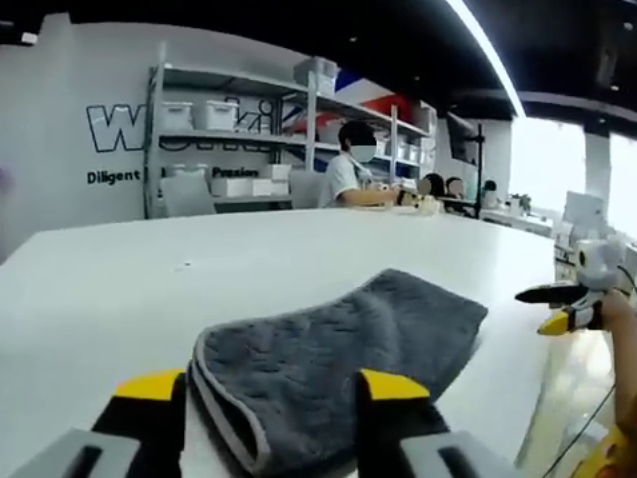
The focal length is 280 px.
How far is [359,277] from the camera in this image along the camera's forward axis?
1.842 ft

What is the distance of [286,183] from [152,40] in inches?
79.65

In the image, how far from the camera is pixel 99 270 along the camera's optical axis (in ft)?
1.499

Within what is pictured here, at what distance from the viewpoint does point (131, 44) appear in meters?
1.711

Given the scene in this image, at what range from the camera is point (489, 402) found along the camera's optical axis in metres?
0.217

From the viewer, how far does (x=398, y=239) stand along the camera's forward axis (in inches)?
36.38

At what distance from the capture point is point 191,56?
2.182 metres

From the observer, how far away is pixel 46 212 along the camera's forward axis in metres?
1.513

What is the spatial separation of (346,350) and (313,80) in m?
3.043

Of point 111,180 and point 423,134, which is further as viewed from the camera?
point 423,134

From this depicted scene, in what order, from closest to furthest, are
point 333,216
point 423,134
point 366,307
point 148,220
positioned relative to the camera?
1. point 366,307
2. point 148,220
3. point 333,216
4. point 423,134

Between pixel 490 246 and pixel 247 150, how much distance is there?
2526 mm

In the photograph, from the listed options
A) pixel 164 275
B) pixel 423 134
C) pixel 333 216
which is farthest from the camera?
pixel 423 134

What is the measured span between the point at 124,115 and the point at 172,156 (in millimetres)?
631

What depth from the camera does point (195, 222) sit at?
3.288 feet

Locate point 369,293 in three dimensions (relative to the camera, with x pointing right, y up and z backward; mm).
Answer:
(72, -75, -387)

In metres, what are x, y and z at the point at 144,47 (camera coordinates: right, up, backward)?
(-1.556, 1.842, -1.817)

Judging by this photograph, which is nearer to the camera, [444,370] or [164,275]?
[444,370]

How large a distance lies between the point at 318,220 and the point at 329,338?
0.901 metres

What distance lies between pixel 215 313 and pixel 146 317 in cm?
10.2

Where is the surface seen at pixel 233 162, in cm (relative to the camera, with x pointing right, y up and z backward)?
(-86.1, 79.3, -272.2)

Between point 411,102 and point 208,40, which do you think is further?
point 411,102

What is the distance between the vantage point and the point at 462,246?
0.899m
